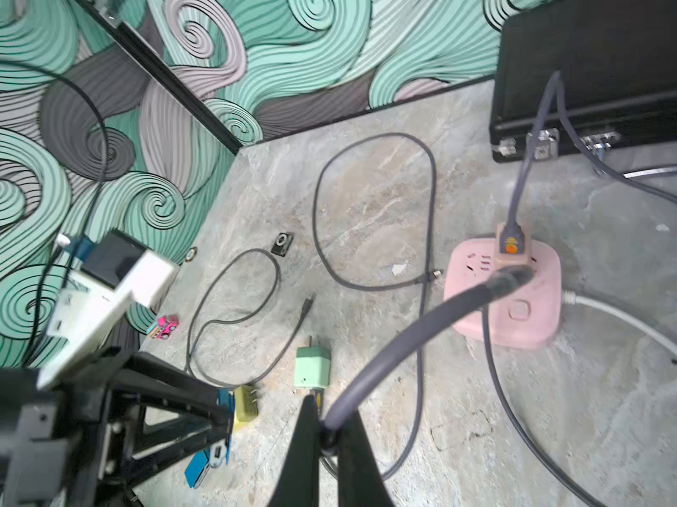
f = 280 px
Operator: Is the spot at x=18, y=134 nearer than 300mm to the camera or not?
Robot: no
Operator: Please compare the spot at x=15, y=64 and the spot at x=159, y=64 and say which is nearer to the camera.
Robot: spot at x=15, y=64
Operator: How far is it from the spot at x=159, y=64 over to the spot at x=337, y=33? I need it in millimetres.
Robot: 436
